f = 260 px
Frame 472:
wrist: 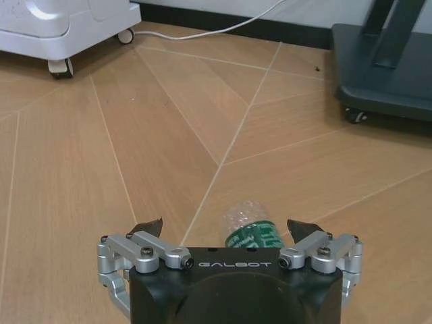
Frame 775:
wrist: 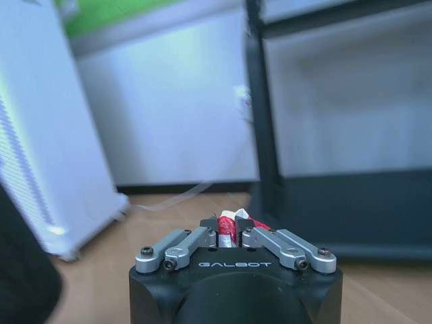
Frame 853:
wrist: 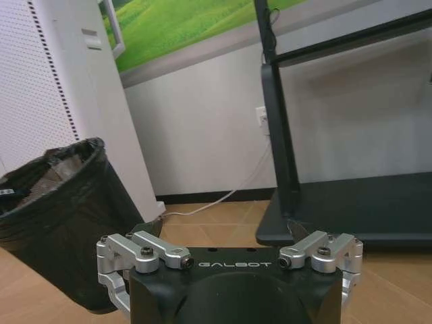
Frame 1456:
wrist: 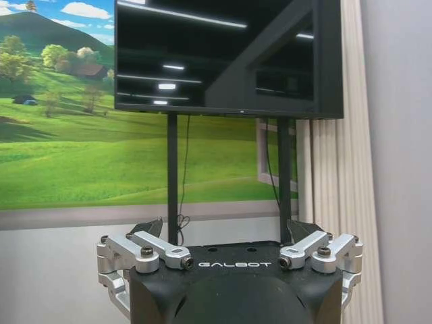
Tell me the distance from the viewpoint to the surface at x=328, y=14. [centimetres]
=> 115.2
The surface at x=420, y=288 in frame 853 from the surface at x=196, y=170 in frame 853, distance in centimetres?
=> 100.1
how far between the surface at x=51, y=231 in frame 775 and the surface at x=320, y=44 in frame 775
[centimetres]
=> 102.7
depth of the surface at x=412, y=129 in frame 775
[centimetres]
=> 83.6
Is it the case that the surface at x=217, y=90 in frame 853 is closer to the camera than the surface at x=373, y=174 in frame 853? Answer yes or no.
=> no
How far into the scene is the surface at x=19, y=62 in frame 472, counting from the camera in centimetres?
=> 62.9
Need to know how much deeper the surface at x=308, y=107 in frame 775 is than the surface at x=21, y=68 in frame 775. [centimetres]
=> 19.2
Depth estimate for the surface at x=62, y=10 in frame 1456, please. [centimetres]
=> 116.5
